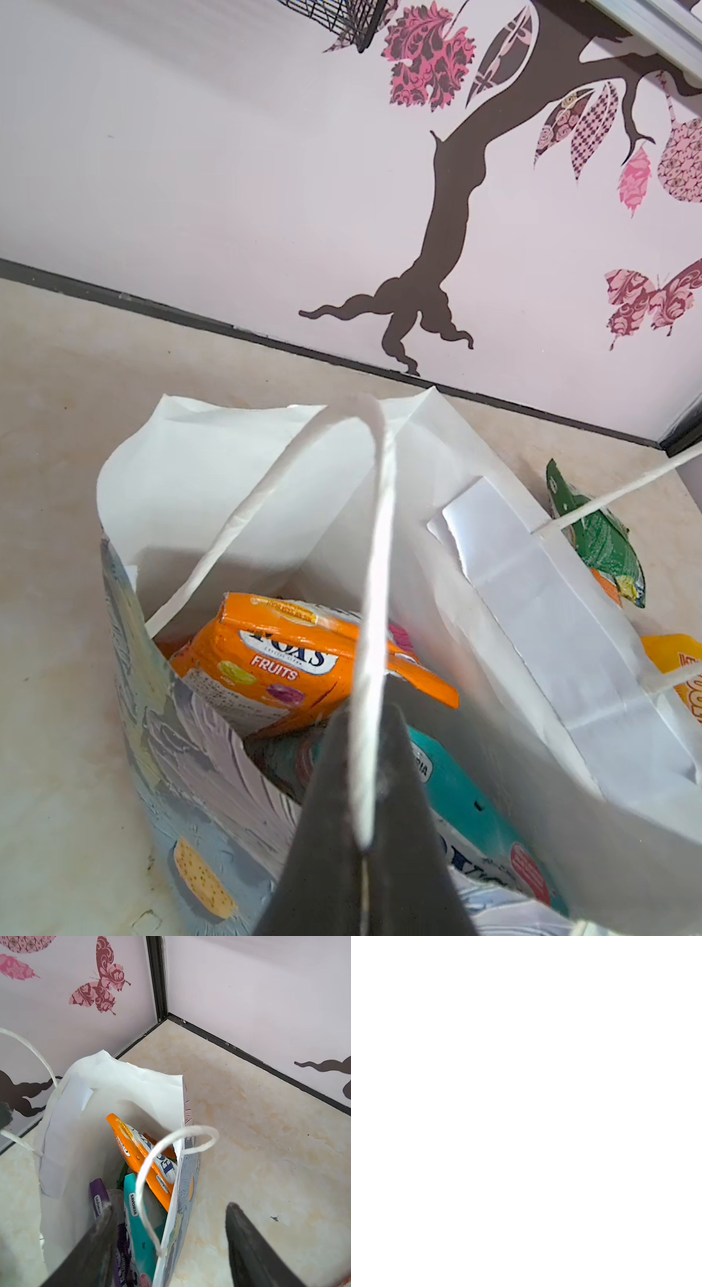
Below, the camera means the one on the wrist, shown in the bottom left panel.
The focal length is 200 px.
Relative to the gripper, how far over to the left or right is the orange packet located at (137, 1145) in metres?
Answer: left: 0.037 meters
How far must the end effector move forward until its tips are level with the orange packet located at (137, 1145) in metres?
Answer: 0.134 meters
